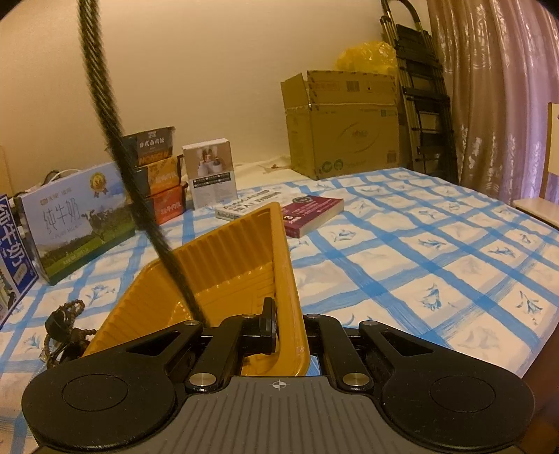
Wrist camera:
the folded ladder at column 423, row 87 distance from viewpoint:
130.5 cm.
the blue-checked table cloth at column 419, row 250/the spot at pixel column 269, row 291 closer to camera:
The spot at pixel column 269, row 291.
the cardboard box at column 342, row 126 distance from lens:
85.9 cm.
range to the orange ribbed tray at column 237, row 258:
30.2 cm.
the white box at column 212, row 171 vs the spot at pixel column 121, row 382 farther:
The white box at column 212, row 171.
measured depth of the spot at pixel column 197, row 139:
119.7 cm.
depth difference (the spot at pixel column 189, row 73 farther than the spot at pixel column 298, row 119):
14.4 cm.
